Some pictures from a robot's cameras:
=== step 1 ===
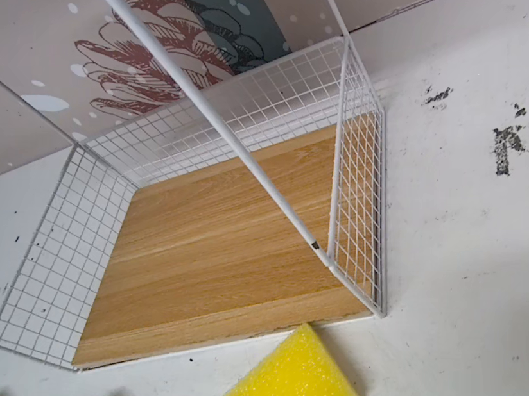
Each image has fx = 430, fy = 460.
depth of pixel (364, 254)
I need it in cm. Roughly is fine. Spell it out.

Thirty-one centimetres

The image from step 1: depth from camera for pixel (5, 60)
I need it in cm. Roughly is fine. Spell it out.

Seventy-one centimetres

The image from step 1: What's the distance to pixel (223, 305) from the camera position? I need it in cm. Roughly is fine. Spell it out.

Thirty-seven centimetres

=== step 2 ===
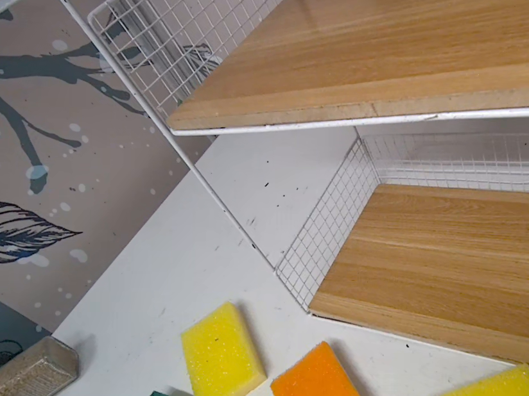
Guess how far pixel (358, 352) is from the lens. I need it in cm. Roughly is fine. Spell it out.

Forty-two centimetres

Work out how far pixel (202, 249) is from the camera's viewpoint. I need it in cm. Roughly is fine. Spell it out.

Sixty-nine centimetres

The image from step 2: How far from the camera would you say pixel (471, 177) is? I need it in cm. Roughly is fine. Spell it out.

Forty-nine centimetres

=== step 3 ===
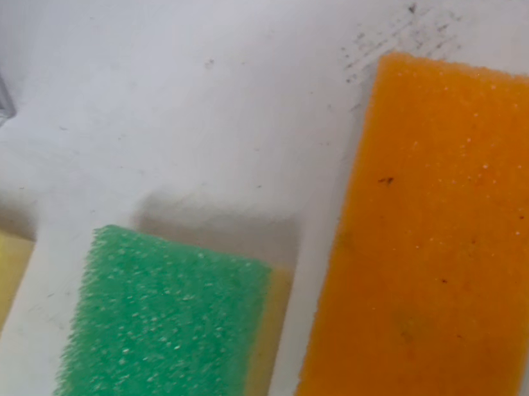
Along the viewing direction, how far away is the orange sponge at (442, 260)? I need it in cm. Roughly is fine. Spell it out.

Twelve centimetres

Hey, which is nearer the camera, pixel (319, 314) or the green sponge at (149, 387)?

Pixel (319, 314)

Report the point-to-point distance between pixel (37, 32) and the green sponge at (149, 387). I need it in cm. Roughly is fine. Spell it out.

Sixteen centimetres

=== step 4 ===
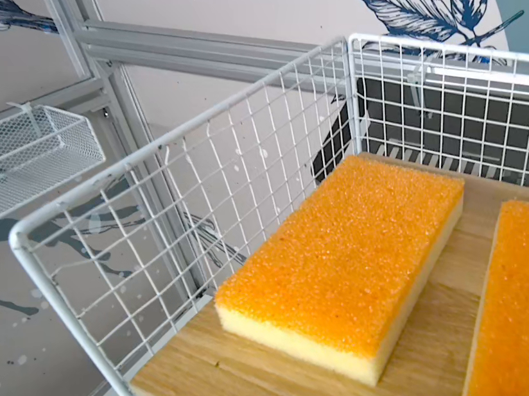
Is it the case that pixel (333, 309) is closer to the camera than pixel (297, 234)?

Yes

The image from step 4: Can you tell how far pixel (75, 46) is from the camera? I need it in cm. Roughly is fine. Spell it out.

Sixty-nine centimetres

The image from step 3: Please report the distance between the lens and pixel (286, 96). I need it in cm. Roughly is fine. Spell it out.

Eighteen centimetres

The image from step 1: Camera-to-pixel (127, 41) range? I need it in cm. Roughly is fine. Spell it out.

Sixty-five centimetres

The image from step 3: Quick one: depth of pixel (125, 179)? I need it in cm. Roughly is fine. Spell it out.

Twenty-one centimetres

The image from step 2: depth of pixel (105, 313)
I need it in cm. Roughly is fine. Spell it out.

Seventy centimetres

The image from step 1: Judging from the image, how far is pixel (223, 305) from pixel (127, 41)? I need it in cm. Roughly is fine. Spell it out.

Forty centimetres

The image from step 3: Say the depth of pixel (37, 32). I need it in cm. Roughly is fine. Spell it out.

Twenty-four centimetres

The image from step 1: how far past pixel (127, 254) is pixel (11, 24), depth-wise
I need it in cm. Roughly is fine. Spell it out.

Eighteen centimetres

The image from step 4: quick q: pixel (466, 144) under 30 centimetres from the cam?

No

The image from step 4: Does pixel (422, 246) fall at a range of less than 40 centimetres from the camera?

Yes

